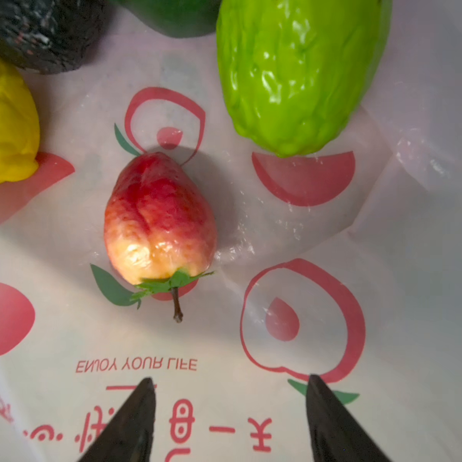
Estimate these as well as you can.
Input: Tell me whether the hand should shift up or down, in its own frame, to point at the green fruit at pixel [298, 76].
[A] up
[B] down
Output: [A] up
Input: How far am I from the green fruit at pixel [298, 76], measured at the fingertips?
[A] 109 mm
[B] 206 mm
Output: [A] 109 mm
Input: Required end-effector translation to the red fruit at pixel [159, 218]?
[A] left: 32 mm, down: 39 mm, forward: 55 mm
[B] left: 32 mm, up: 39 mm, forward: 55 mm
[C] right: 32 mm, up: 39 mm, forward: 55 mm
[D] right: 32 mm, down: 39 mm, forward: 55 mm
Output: [B] left: 32 mm, up: 39 mm, forward: 55 mm
